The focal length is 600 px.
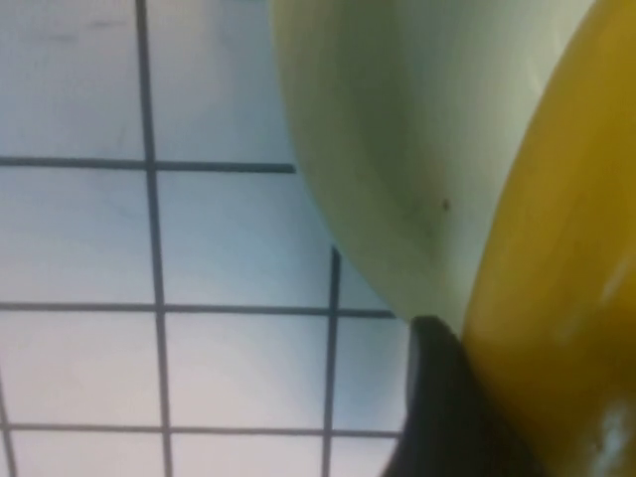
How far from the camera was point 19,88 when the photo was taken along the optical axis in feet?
0.494

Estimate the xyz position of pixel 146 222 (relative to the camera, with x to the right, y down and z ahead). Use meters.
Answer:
(-0.046, -0.008, 0.162)

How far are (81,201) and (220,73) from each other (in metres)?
0.050

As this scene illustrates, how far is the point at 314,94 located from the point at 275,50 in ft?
0.050

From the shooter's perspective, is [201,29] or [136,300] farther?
[136,300]

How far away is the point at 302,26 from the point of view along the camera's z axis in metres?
0.135

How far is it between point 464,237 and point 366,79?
0.160 feet

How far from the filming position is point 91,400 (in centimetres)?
18.1

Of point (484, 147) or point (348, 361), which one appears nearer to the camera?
point (484, 147)

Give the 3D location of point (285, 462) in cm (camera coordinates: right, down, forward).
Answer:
(-0.9, 6.6, 18.9)

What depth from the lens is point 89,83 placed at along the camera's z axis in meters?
0.150

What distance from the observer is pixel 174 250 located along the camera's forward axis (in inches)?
6.50

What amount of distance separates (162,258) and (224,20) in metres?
0.064

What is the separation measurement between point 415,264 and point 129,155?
0.079 metres

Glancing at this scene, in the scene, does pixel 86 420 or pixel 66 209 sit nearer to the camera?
pixel 66 209

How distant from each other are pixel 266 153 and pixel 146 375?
0.076 meters

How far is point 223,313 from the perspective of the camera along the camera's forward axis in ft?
0.563

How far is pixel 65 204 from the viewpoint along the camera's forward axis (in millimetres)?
161

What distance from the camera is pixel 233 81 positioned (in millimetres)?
150

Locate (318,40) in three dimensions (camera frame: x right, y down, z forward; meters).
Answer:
(0.001, -0.048, 0.139)

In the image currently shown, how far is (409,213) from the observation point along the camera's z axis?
0.514 ft
